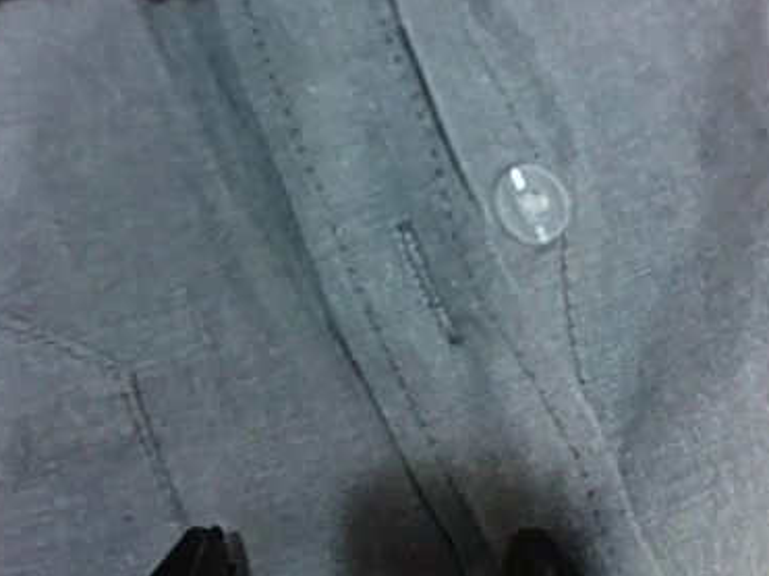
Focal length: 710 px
Panning which way, left or right, would bring the grey cloth at 135,257 through the centre of the view before it exits?
Answer: left
If I push the small pale button at 531,202 from its left side, will it move toward the centre or away from the centre of the photo?
Answer: away from the centre
If a hand at the photo's centre retreats from the small pale button at 531,202, does it go left or right?
Answer: left
